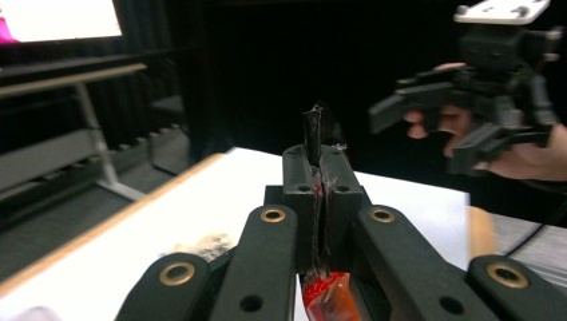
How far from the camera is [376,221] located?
2.79 inches

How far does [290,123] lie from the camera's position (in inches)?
55.21

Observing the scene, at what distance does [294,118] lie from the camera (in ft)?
4.522

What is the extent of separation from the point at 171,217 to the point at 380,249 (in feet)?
1.565

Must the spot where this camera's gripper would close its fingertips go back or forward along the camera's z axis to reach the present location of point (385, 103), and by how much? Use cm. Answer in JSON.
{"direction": "forward", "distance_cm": 16.4}

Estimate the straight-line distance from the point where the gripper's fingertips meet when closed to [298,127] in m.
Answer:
1.289

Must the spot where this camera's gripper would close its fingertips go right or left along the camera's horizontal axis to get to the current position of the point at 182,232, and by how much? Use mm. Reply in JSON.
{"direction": "left", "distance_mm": 167}

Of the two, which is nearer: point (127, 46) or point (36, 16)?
point (36, 16)

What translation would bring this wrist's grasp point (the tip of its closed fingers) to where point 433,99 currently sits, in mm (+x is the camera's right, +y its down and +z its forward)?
(133, -66, 160)

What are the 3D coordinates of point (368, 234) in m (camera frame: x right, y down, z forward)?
(0.020, 0.017, 0.067)

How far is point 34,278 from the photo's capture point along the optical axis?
37.7cm

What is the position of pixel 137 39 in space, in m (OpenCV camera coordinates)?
(-1.090, -0.905, 2.146)

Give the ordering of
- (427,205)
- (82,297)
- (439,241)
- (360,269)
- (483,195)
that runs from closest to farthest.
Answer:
(360,269), (82,297), (439,241), (427,205), (483,195)

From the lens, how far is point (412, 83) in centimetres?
29.0

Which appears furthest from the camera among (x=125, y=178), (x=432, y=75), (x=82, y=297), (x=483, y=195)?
(x=125, y=178)

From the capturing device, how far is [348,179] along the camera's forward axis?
0.279 ft

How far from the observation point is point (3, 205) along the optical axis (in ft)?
5.333

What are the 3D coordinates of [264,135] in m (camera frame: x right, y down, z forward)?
(-0.102, -0.132, 1.523)

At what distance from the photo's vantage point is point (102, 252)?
16.36 inches

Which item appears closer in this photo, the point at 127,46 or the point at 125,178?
the point at 125,178

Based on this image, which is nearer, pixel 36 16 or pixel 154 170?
pixel 36 16

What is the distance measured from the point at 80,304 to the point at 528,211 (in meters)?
1.433

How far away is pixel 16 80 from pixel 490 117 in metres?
1.191

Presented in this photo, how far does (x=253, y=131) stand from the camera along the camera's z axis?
60.82 inches

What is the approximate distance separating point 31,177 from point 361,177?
1.660 m

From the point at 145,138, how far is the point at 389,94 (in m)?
2.022

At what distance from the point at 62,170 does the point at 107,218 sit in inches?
30.41
